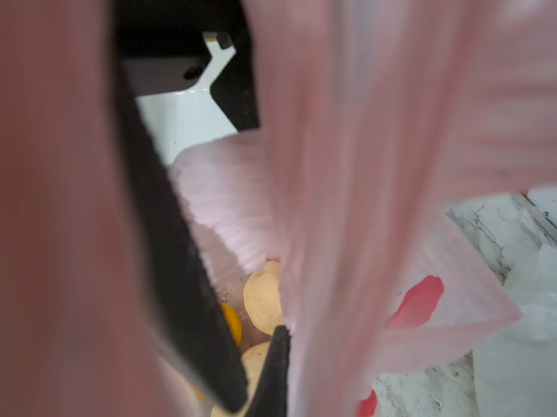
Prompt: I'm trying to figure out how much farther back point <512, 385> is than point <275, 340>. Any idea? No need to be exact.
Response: roughly 17 cm

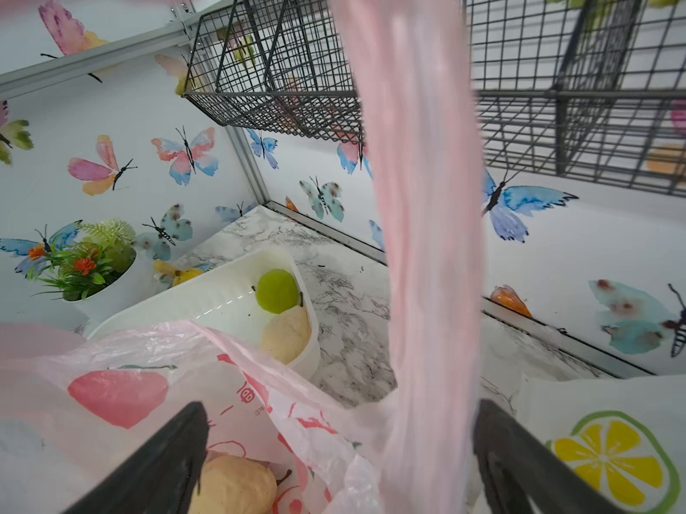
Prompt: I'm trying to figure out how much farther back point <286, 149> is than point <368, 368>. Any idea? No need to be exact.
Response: roughly 25 cm

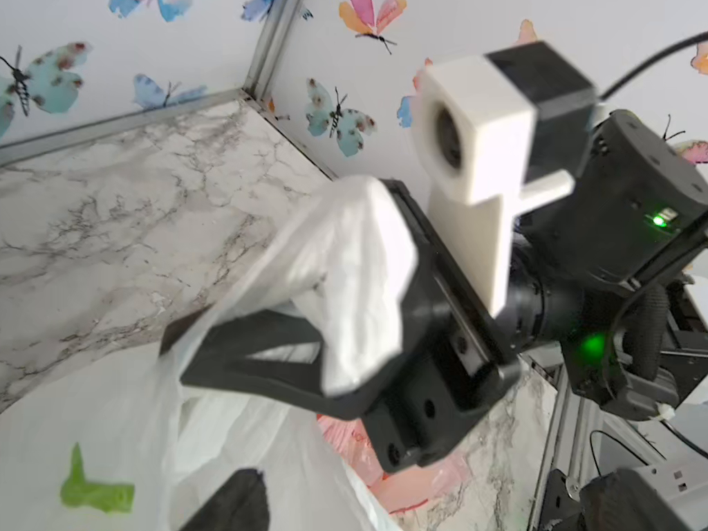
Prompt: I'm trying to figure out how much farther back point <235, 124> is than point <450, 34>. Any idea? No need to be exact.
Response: roughly 13 cm

